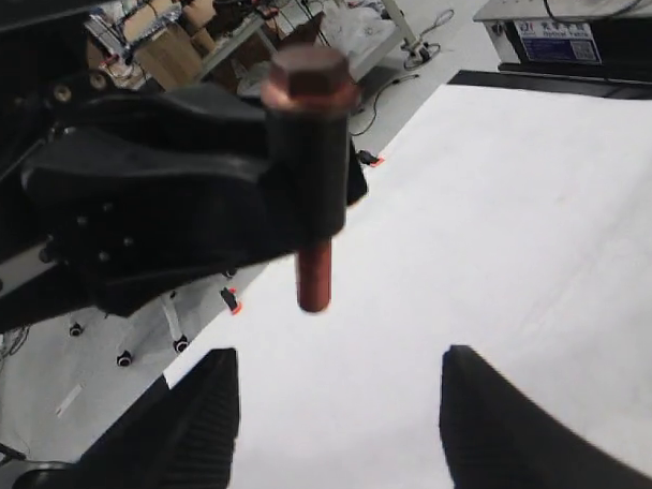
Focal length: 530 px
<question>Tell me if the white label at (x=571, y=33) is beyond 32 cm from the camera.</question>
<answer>Yes.</answer>
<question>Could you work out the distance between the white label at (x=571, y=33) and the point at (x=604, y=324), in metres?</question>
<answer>0.419 m.</answer>
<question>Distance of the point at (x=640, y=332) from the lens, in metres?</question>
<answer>0.403 m.</answer>
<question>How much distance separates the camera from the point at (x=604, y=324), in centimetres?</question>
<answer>42.5 cm.</answer>
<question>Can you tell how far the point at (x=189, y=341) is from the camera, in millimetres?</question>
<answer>2289 mm.</answer>
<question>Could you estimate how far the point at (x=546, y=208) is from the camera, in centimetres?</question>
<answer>53.7 cm.</answer>
